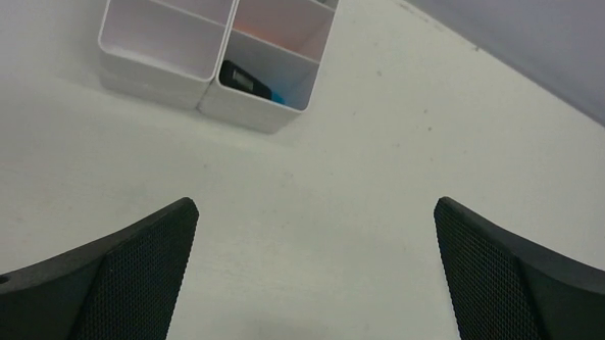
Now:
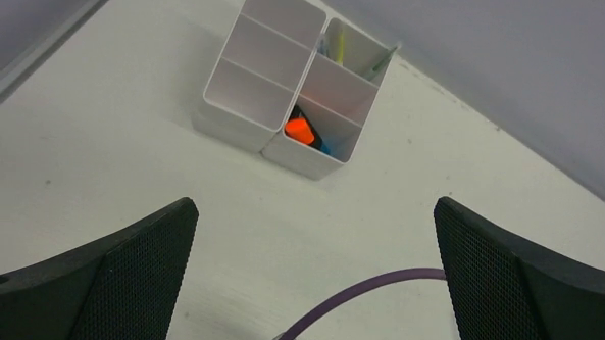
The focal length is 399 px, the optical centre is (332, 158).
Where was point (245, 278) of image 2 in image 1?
[196, 266]
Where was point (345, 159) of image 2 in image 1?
[302, 106]
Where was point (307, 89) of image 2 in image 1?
[242, 20]
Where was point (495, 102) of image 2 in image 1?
[471, 18]
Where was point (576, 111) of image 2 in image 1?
[563, 20]
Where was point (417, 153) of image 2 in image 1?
[389, 87]
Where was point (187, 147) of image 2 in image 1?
[96, 113]
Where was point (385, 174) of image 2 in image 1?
[353, 116]
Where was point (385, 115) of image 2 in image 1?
[347, 45]
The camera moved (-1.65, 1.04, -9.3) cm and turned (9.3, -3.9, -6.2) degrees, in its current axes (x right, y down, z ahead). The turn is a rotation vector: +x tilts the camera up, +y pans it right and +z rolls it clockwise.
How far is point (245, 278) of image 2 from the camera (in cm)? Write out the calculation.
Same point in image 1: (196, 266)
Lens distortion: small
Without the rotation = (196, 266) rotated by (-9.3, 3.9, 6.2) degrees = (204, 321)
Disparity in y = 321 - 278 = 43 px
Pixels from centre = 321 - 158 = 163 px
Depth = (focal length · move down - pixels from centre · move ahead) / disparity = (399 · 1.04 - 163 · (-9.3)) / 43 = (414.96 - (-1515.9)) / 43 = 1930.86 / 43 = 44.9 cm
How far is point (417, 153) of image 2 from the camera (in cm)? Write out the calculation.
Same point in image 1: (389, 87)
Lens distortion: small
Without the rotation = (389, 87) rotated by (-9.3, 3.9, 6.2) degrees = (420, 160)
Disparity in y = 160 - 153 = 7 px, too small to triangulate
Depth by eye ≈ 65.4 cm
